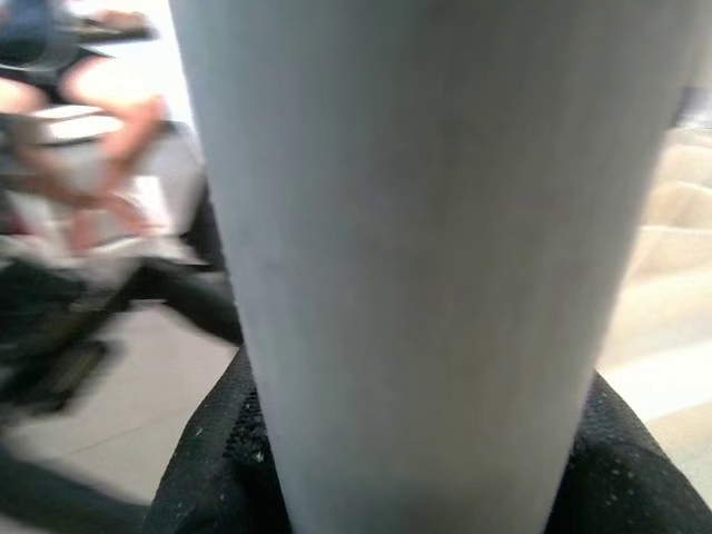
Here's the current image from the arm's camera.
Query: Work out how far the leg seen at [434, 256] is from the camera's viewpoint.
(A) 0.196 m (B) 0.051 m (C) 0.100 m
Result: B
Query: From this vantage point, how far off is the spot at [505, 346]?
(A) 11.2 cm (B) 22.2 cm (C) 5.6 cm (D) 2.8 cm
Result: C
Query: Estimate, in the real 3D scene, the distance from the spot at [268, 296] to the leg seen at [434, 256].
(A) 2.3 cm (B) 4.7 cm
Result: A
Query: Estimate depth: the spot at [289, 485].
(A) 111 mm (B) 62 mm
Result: B
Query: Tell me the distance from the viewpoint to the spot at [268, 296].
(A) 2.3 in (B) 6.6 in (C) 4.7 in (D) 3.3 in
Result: A
